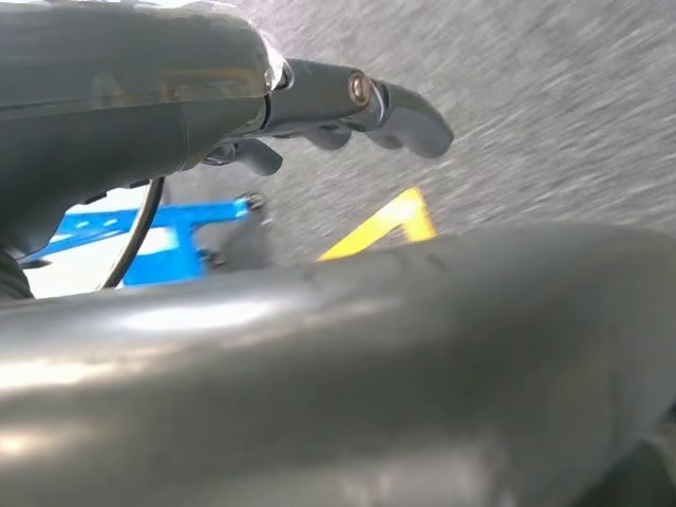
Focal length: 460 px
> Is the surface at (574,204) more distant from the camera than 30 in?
Nope
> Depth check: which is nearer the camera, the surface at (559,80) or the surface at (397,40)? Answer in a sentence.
The nearer to the camera, of the surface at (559,80) and the surface at (397,40), is the surface at (559,80).
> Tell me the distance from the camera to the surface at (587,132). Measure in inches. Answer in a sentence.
From the viewpoint of this photo, the surface at (587,132) is 23.1 in away.
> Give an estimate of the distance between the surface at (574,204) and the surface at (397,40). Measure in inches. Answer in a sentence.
The surface at (397,40) lies at a distance from the surface at (574,204) of about 17.5 in.
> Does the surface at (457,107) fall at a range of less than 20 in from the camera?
Nope
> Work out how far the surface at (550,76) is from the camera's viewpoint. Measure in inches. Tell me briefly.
The surface at (550,76) is at a depth of 24.3 in.
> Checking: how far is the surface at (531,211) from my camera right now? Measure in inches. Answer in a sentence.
The surface at (531,211) lies at roughly 25.8 in from the camera.
